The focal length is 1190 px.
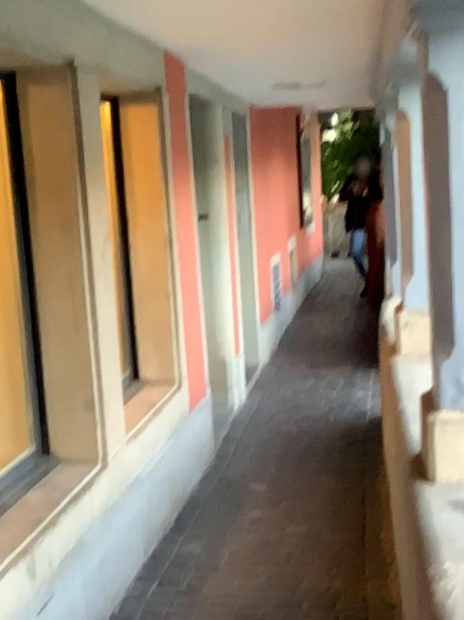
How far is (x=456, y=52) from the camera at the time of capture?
2.80 meters

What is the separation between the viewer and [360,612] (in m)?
4.01

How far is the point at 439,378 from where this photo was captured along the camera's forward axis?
300 centimetres

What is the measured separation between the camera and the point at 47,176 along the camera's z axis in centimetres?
407

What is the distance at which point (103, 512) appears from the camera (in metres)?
4.19

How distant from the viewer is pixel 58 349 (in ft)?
13.6
